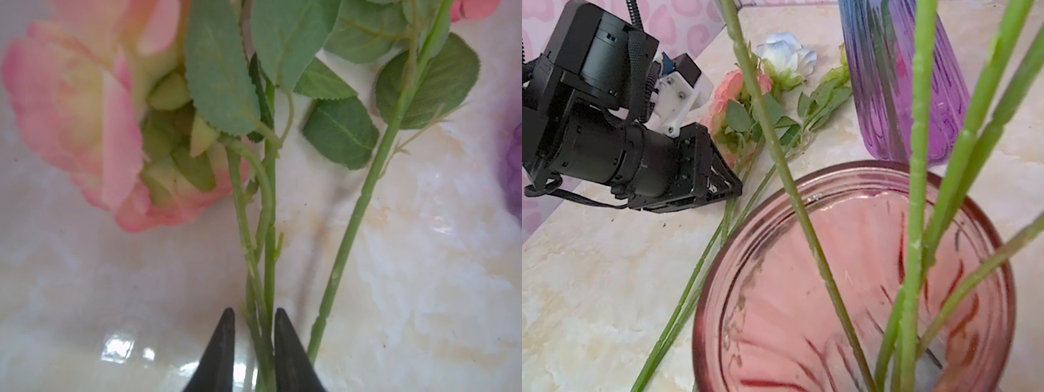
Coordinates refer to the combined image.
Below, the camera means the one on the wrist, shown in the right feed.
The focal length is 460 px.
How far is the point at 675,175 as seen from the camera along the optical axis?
0.415m

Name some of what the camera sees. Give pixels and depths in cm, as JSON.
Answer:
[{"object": "pink vase", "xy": [706, 316], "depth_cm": 15.2}]

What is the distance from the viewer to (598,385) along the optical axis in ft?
1.445

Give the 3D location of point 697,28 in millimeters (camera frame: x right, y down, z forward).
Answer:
(-167, -307, 892)

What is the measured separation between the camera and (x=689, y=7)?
86.9 cm

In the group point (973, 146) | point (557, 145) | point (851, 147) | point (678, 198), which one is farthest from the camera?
point (851, 147)

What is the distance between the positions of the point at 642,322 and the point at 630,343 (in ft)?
0.070

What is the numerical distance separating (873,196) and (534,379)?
18.24 inches

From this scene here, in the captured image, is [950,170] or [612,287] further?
[612,287]

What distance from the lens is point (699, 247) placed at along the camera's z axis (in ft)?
1.639

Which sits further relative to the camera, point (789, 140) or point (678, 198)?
point (789, 140)

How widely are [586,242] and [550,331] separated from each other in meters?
0.114

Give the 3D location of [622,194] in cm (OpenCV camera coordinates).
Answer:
(-13.9, -0.1, 39.7)

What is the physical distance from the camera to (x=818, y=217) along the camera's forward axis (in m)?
0.178

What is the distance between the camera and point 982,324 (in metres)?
0.119

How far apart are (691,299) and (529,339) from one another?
0.219 m

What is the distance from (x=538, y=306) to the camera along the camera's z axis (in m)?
0.557

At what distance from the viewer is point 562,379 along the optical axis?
0.466 meters
